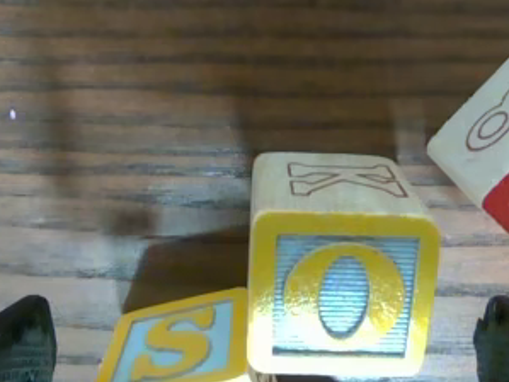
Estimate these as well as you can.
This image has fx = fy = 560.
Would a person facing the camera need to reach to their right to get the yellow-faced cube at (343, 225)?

no

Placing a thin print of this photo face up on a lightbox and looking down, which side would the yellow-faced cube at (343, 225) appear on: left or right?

right

